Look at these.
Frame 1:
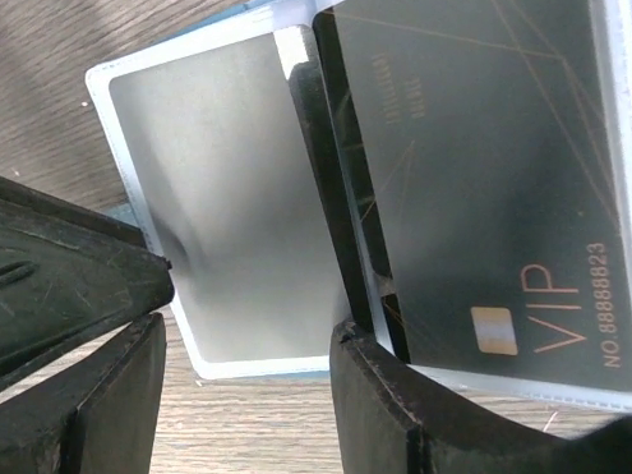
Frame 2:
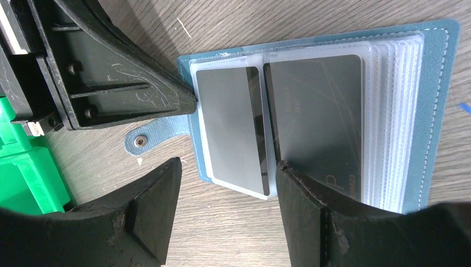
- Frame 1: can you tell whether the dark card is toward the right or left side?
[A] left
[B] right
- B
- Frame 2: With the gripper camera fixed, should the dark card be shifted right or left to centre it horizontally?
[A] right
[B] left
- B
